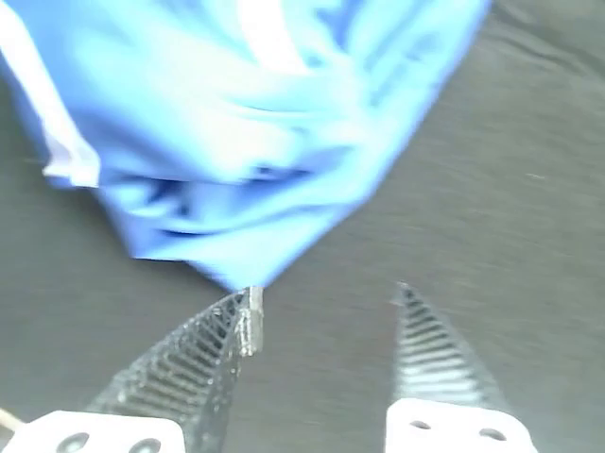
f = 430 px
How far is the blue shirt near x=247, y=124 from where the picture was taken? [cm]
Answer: 20.3
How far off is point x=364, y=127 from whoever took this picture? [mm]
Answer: 217
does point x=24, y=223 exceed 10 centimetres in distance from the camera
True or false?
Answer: True.
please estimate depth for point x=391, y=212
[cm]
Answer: 22.6
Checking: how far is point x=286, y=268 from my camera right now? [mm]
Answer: 235
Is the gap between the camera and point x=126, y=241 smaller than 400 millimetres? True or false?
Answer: True.
